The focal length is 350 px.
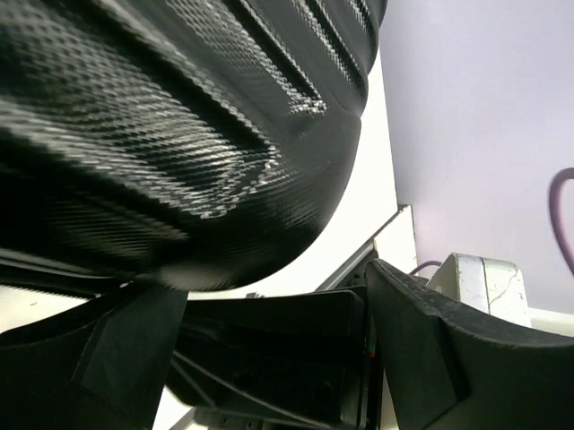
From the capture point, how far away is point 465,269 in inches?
5.01

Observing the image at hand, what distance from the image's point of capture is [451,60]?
24.82 inches

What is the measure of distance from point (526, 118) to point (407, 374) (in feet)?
2.181

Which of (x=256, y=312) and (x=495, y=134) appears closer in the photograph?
(x=256, y=312)

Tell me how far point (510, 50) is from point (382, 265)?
2.078ft

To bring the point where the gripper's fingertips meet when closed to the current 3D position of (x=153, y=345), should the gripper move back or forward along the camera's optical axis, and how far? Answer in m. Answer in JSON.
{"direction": "back", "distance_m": 0.042}

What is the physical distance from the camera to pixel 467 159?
67.6 centimetres

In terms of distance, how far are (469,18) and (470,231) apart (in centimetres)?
39.7

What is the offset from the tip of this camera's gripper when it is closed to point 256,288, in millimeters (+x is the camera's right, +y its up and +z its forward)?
(-31, -62, 250)

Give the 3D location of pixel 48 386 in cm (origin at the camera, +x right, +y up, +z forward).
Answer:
(-4.3, -3.0, 6.2)

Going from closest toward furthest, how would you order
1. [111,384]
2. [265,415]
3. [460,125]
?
[111,384] → [265,415] → [460,125]

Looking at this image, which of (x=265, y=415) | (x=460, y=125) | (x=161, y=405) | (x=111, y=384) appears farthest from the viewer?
(x=460, y=125)

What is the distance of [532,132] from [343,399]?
65.4 cm

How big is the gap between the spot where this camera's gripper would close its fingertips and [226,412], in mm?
83

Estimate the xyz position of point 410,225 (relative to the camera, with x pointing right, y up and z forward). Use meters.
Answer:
(0.267, -0.011, 0.773)

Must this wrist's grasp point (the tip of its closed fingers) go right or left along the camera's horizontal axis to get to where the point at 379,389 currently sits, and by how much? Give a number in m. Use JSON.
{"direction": "right", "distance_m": 0.042}

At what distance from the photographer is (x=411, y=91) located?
27.14 inches

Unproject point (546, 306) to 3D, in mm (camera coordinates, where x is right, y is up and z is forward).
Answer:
(512, -173, 691)

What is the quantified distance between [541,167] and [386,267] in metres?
0.643

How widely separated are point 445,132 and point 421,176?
10.1 centimetres

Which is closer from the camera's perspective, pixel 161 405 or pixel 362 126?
pixel 161 405

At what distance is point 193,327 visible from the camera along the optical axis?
153mm

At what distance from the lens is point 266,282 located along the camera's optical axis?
0.413m

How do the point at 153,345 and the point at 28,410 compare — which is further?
the point at 153,345

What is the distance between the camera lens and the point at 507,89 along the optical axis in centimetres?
59.9

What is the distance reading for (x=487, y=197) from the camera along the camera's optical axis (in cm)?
67.9

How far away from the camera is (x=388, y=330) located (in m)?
0.110
